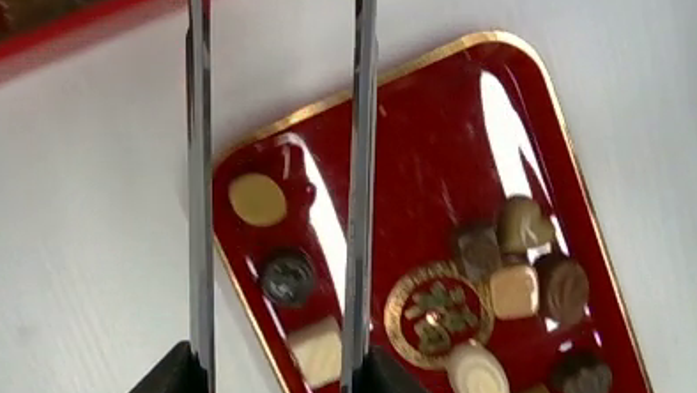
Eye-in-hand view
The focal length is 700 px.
Length of the chocolate at (565, 287) (longest side)?
Answer: about 0.034 metres
Planning a pinch grasp on the chocolate at (565, 287): how wide is it?
Answer: about 0.023 metres
